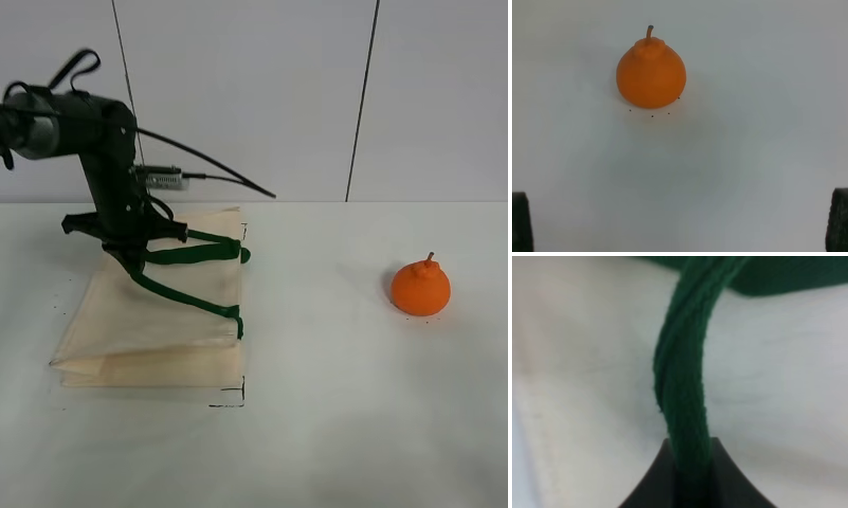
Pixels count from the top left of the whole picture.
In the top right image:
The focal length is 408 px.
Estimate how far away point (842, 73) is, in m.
0.555
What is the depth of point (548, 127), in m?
0.481
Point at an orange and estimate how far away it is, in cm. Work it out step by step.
Location: (652, 74)
Opposite edges: (626, 52), (679, 98)
Size in the image = sqrt((679 - 626)**2 + (98 - 52)**2) = 70 px
Real size ~ 8.3 cm
Depth = focal length * real size / size in the image = 408 * 8.3 / 70 = 48.4 cm
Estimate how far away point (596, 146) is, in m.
0.465
